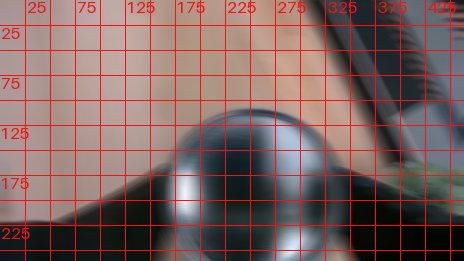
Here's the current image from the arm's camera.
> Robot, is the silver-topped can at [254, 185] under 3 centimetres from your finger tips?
yes
